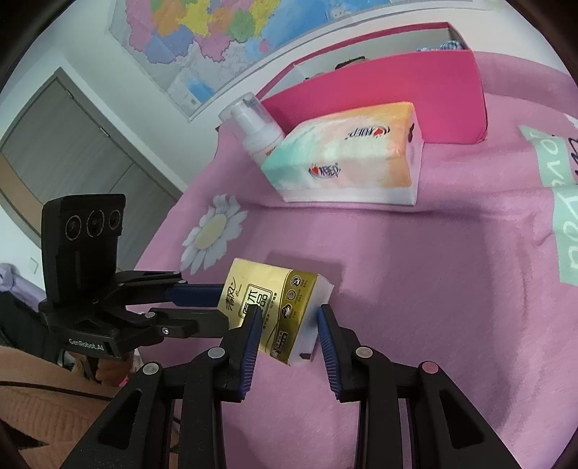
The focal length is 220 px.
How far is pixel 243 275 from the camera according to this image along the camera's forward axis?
5.77 inches

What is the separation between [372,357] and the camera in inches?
2.91

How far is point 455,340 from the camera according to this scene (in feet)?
0.28

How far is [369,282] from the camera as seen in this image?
0.436 ft

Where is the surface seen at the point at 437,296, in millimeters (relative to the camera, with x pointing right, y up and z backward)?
(82, -25, -103)

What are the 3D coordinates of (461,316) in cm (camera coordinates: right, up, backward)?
(9.1, -3.4, -9.0)

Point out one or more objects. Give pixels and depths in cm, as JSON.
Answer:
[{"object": "tissue pack", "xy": [278, 307], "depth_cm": 12.2}]

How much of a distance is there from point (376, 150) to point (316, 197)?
0.08 m

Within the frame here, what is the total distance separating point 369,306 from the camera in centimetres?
12.4

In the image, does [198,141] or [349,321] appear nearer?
[349,321]

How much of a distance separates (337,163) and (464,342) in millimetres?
136

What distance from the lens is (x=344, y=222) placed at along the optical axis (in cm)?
17.0

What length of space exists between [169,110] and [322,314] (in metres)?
0.95

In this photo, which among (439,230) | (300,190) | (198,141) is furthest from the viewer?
(198,141)

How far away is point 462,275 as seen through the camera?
0.10 m

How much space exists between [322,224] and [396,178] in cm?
7.3

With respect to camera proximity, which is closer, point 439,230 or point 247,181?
point 439,230

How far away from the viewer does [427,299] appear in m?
0.11
